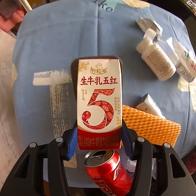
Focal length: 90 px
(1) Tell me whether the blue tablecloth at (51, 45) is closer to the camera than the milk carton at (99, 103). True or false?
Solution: false
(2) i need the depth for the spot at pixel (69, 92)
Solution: From where the picture was taken, the spot at pixel (69, 92) is about 159 mm away.
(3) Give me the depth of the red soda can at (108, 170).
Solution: From the lens, the red soda can at (108, 170) is about 98 mm away.
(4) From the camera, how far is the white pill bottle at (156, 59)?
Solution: Looking through the camera, the white pill bottle at (156, 59) is about 131 mm away.
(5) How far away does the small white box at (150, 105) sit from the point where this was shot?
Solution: From where the picture was taken, the small white box at (150, 105) is about 141 mm away.
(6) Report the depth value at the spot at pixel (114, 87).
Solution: The distance between the camera and the spot at pixel (114, 87) comes out to 100 mm.
